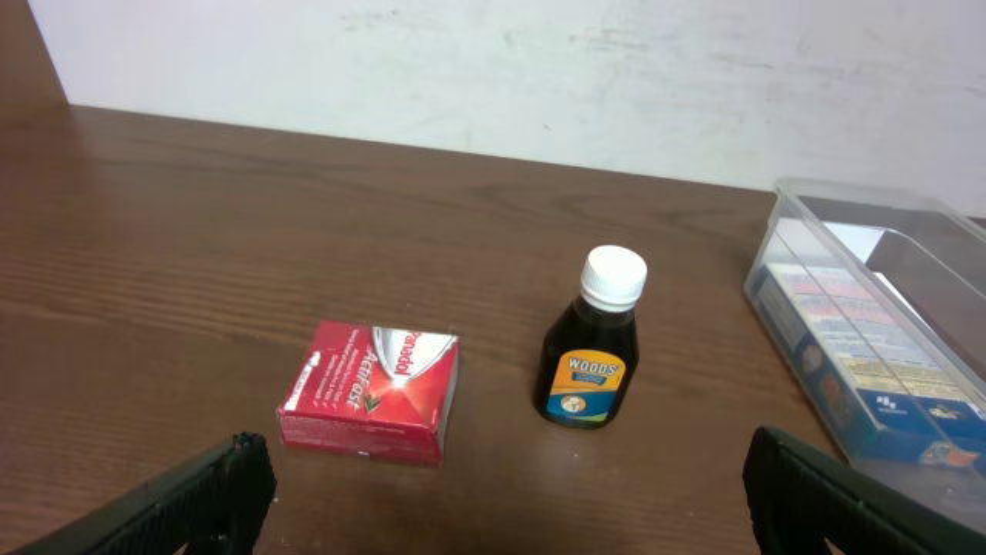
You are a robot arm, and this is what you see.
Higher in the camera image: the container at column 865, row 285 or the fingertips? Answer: the container at column 865, row 285
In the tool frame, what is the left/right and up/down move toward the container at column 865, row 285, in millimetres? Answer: right: 211mm, down: 56mm
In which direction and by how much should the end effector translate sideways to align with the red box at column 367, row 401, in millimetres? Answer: left: 67mm
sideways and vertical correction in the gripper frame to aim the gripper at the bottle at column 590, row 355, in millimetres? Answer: right: 50mm, down: 79mm
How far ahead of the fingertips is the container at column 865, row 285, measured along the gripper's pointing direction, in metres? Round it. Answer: around 0.18m
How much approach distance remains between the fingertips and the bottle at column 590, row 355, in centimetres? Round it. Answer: around 15cm
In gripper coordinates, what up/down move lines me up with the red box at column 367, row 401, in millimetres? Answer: down: 100mm
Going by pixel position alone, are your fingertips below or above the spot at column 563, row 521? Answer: above
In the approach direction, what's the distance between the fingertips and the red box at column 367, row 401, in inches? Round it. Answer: around 5in
